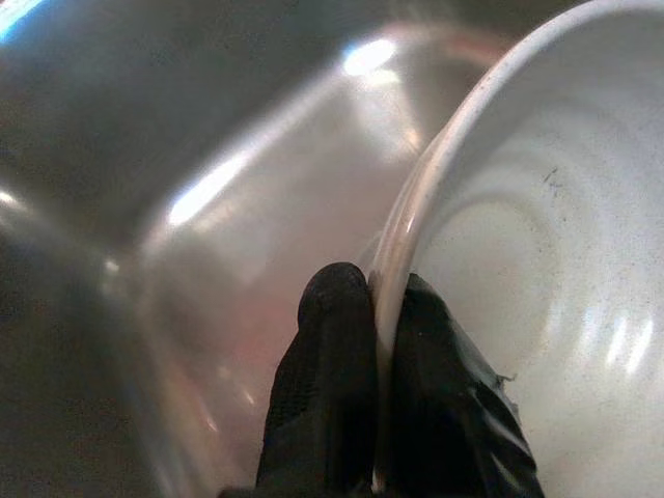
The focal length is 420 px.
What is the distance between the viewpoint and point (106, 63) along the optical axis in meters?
0.243

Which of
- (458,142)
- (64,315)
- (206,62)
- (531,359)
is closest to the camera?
(458,142)

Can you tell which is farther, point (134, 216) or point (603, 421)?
point (134, 216)

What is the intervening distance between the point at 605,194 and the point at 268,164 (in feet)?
0.734

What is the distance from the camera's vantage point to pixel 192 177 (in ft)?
0.979

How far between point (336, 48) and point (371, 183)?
112 millimetres

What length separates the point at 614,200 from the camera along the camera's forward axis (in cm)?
13.7

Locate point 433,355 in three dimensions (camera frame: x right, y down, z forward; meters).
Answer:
(0.015, 0.016, 0.063)

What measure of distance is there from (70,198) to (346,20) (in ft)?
0.713

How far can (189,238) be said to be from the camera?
0.291m

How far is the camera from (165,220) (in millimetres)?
290

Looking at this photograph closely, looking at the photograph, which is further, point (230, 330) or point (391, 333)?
point (230, 330)

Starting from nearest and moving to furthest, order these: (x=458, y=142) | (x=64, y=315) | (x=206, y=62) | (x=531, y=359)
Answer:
(x=458, y=142), (x=531, y=359), (x=64, y=315), (x=206, y=62)

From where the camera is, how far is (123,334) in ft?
0.816

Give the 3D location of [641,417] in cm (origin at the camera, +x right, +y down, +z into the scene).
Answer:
(10.7, 5.8, 14.7)

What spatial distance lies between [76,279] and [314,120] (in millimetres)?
189

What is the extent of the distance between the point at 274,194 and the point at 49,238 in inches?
5.35

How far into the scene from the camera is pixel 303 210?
0.917 feet

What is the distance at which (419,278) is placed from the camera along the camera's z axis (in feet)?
0.268

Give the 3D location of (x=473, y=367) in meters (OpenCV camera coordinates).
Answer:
(0.020, 0.017, 0.062)

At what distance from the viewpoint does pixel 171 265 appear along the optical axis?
0.919 feet

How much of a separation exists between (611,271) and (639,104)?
56 mm
